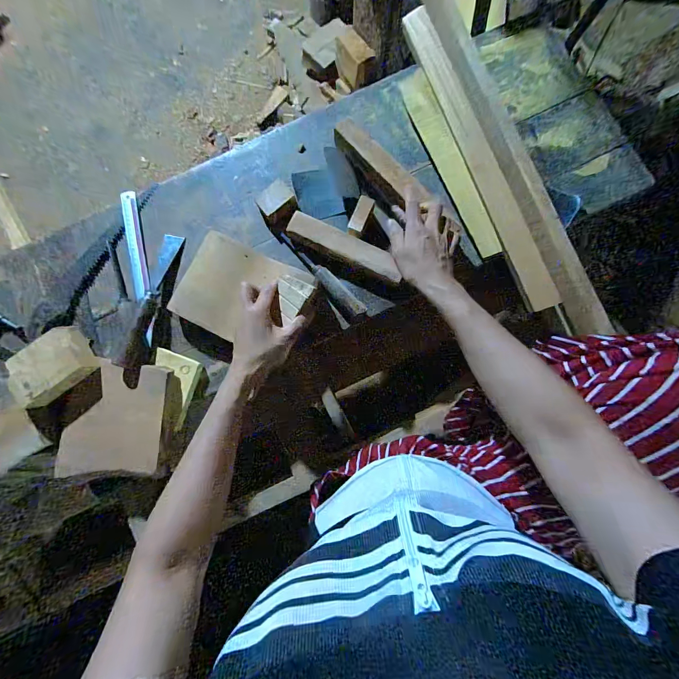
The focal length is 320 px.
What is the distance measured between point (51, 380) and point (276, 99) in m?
1.441

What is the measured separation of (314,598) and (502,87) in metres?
0.825

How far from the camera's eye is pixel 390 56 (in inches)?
45.56

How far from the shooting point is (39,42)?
144.5 cm

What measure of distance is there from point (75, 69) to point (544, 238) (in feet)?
6.690

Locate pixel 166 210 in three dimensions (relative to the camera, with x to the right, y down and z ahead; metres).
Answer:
(-0.332, -0.248, 0.618)

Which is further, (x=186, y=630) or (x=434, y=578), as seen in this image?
(x=186, y=630)

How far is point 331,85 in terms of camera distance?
131.2cm

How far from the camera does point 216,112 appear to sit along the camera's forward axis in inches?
56.48

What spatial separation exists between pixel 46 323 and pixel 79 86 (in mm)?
1489

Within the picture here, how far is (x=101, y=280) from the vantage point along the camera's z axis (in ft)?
2.004

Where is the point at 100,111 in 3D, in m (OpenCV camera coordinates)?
(-1.038, -0.992, 1.403)

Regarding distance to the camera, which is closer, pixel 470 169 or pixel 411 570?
pixel 411 570

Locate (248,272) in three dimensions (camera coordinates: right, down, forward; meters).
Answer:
(-0.160, -0.117, 0.566)

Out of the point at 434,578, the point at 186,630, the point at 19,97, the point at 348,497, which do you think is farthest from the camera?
the point at 19,97

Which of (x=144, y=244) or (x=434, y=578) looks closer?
(x=434, y=578)

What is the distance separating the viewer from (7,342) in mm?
726

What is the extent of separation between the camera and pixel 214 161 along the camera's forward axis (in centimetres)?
63.3

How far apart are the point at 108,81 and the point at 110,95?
0.079 meters

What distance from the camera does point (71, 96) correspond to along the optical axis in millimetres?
1414

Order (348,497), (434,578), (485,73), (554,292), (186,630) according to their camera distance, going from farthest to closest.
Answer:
(485,73)
(554,292)
(348,497)
(186,630)
(434,578)

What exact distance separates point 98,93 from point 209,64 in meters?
0.497

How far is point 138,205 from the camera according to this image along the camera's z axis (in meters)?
0.621
